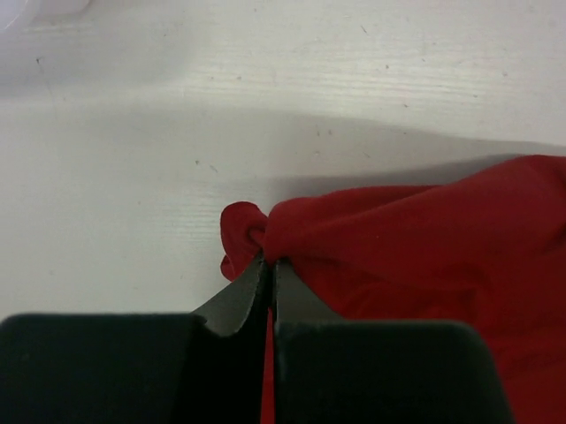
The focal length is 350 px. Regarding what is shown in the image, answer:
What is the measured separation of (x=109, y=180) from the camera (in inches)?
9.91

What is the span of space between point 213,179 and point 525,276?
0.233m

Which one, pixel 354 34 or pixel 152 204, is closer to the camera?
pixel 354 34

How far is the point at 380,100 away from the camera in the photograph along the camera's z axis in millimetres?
227

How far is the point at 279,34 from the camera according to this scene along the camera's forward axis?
21.9 centimetres

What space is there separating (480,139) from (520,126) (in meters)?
0.026

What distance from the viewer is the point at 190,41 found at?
0.222m

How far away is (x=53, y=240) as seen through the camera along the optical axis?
268 millimetres

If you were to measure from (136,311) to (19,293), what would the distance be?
9.9 cm

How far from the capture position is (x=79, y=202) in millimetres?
258

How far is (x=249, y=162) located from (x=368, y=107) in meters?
0.089

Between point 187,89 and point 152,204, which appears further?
point 152,204

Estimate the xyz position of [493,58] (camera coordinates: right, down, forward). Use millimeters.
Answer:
(130, -99, 217)

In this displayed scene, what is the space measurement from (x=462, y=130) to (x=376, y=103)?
0.200 feet

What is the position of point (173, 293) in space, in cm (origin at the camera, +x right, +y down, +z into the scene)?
(-9.3, 6.4, 27.7)

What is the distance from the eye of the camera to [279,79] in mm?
226

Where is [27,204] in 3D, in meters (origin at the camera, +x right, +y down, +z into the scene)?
(-0.199, -0.008, 0.260)

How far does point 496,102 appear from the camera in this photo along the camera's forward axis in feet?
0.735

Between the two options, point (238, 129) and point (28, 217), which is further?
point (28, 217)

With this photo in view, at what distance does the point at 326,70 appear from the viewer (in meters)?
0.223
